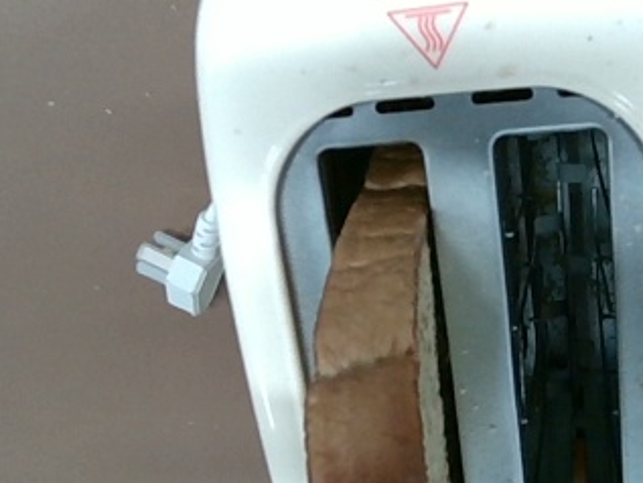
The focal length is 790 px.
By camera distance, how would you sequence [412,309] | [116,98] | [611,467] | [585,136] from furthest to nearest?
[116,98]
[611,467]
[585,136]
[412,309]

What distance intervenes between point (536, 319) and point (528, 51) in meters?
0.070

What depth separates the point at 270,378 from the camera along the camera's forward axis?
0.661ft

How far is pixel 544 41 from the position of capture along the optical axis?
0.515 ft

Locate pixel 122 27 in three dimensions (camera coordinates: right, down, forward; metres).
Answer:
(-0.086, -0.094, 0.359)

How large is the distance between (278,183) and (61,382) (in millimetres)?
297

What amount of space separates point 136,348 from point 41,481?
116 millimetres

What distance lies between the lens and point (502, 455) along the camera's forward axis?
0.652 ft

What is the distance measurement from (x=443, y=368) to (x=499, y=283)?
0.095 ft

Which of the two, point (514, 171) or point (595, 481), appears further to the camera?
point (595, 481)

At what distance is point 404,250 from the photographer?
17.0 centimetres

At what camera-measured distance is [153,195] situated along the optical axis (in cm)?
38.4

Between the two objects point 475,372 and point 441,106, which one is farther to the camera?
point 475,372

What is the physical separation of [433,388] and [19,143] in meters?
0.284

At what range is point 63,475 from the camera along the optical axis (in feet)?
1.515

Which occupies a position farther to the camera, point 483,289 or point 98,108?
point 98,108

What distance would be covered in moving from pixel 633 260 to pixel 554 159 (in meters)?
0.030

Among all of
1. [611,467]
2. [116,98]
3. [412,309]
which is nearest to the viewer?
[412,309]

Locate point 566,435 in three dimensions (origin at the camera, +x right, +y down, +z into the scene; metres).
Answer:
(0.066, 0.052, 0.203)

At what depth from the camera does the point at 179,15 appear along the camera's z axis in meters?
0.349

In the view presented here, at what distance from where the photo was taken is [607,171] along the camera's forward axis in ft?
0.556

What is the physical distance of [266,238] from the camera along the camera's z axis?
189 millimetres

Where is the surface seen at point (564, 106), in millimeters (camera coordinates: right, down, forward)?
(53, -29, 165)
